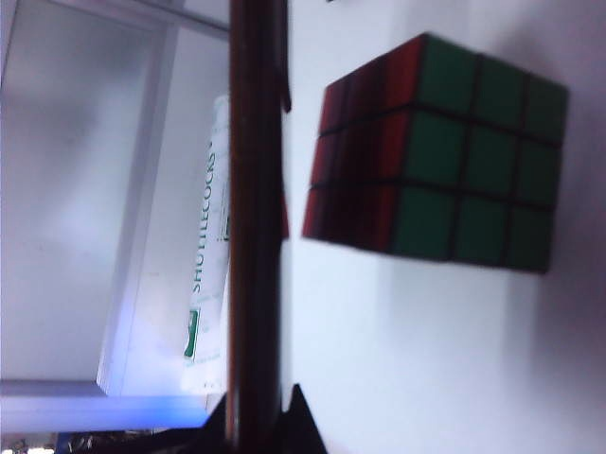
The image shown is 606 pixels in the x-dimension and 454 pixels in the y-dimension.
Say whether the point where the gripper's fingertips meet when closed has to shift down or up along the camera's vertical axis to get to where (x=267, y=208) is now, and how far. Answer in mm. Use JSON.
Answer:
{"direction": "up", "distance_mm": 41}

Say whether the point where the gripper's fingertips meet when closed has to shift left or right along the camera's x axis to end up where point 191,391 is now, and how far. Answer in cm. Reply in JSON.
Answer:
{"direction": "left", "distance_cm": 13.6}

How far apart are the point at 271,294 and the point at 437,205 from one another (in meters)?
0.052

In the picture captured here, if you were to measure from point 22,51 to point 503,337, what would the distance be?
0.716m

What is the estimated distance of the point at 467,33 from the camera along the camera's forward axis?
0.181 meters

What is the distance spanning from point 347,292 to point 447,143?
0.144m

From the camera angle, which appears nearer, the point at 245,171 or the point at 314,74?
the point at 245,171

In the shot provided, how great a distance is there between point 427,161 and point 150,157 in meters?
0.612

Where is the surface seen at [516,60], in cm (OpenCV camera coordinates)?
(7.4, -5.9, 15.5)

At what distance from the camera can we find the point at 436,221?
0.112m

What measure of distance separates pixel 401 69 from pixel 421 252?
0.047 metres

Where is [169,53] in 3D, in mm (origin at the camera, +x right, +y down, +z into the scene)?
(-215, -266, 667)

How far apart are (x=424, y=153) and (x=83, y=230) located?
0.630 m

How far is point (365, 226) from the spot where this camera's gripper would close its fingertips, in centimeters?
4.8

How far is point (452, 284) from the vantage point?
0.563 feet

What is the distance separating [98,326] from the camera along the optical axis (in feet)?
2.066

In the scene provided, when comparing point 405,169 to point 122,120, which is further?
point 122,120

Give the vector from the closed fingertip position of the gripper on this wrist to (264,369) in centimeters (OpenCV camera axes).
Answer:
(0.1, -1.0, -1.3)

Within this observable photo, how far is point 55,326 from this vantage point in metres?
0.607

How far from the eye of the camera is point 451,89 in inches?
4.37

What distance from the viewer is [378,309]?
215 mm

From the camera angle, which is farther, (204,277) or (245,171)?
(204,277)

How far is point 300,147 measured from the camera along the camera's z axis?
13.25 inches

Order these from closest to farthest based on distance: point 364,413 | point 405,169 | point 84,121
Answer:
point 405,169 → point 364,413 → point 84,121

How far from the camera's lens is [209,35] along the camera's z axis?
695 millimetres

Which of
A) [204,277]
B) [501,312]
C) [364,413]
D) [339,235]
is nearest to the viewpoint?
[339,235]

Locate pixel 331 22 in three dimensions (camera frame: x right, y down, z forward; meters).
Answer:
(0.017, -0.147, 0.312)
